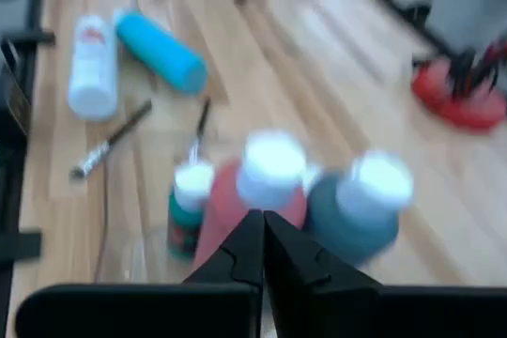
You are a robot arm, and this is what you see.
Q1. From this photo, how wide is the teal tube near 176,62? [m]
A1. 0.049 m

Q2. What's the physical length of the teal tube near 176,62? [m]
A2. 0.147 m

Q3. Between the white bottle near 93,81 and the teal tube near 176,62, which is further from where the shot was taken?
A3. the teal tube

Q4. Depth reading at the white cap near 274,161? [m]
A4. 0.130 m

